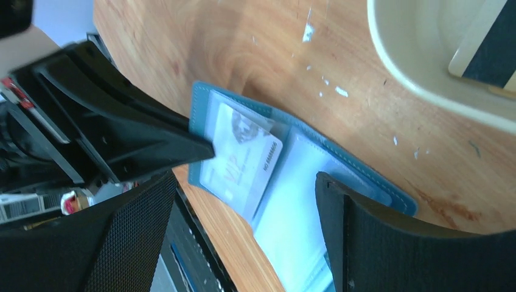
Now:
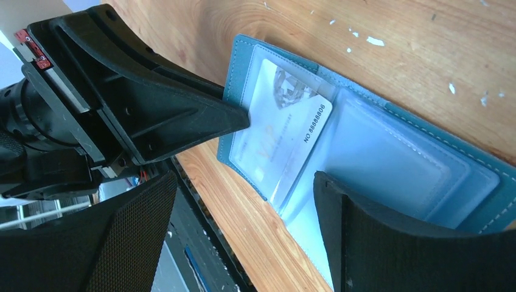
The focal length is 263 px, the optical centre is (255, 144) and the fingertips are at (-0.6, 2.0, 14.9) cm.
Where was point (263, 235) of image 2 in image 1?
[242, 239]
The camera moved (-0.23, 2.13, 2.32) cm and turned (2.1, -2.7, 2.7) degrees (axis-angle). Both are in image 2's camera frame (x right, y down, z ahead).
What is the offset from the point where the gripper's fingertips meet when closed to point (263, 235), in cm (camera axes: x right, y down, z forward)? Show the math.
Match in image 1: (242, 239)
Lens distortion: small
With the camera's turn undone = (242, 239) rotated by (-2.1, 2.7, -2.7) degrees = (259, 250)
Disparity in y = 250 - 235 = 15 px
Pixels from centre = 250 - 144 = 106 px
Depth = (focal length · move down - pixels from centre · move ahead) / disparity = (263 · 2.13 - 106 · 2.32) / 15 = (560.19 - 245.92) / 15 = 314.27 / 15 = 21.0 cm
Right of the camera = (x - centre x) · depth / focal length = (263 - 255) · 21.0 / 263 = 0.6 cm
Down from the camera = (y - centre y) · depth / focal length = (235 - 144) · 21.0 / 263 = 7.3 cm
Offset = (right, down, depth) - fingertips = (0.6, 7.3, 21.0) - (-0.6, 2.0, 14.9) = (1.2, 5.3, 6.1) cm
Between the fingers? no
